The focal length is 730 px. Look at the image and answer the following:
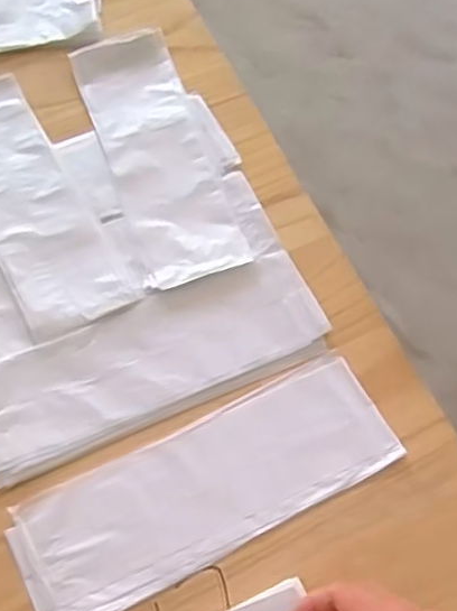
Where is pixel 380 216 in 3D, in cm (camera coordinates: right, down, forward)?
(22.8, -13.2, 112.5)

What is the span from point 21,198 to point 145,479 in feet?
0.787

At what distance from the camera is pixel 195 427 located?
0.508 meters

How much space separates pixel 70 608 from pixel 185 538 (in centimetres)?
8.4

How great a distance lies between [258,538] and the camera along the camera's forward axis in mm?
480

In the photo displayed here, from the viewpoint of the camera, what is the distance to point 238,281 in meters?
0.554

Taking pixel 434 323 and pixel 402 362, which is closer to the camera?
pixel 402 362

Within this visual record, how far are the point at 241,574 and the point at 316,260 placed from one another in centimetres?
23.7

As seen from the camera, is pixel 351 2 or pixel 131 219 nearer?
pixel 131 219

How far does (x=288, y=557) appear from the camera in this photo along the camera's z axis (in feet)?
1.563

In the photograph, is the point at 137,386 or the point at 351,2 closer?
the point at 137,386

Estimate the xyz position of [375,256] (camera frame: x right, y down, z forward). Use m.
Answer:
(0.220, -0.073, 1.116)

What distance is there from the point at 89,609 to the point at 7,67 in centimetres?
44.4

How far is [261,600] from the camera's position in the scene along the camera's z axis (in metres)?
0.452

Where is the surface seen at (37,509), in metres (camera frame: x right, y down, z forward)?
(-0.126, 0.135, 0.476)

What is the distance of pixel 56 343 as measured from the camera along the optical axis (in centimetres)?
52.0

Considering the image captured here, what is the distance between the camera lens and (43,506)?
0.478 meters

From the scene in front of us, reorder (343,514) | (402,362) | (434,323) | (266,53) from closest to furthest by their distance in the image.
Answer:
(343,514)
(402,362)
(434,323)
(266,53)

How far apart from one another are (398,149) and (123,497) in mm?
830

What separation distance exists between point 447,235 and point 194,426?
72.5 cm

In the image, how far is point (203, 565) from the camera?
0.471m

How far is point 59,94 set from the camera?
0.620 meters

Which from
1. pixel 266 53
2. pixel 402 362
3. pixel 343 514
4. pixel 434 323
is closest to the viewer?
pixel 343 514
